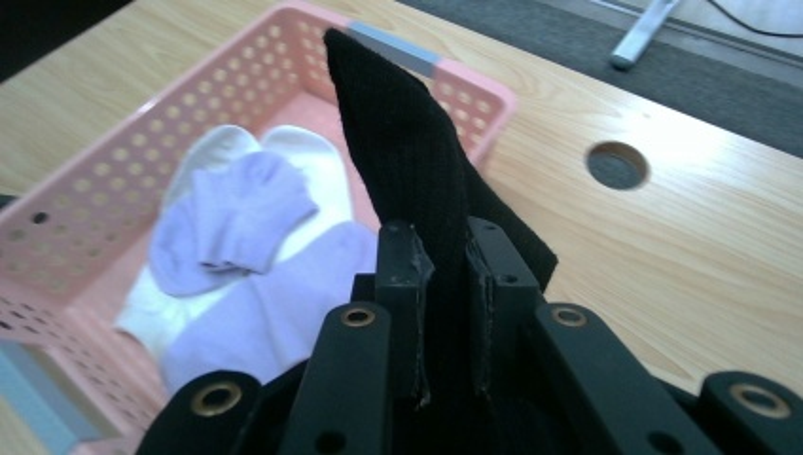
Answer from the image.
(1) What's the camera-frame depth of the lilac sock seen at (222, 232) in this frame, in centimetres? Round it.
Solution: 29 centimetres
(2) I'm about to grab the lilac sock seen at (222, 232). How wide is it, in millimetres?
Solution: 121 millimetres
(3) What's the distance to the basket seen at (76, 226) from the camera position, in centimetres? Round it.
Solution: 27 centimetres
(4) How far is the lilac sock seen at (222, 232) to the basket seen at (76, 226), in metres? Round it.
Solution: 0.09 metres
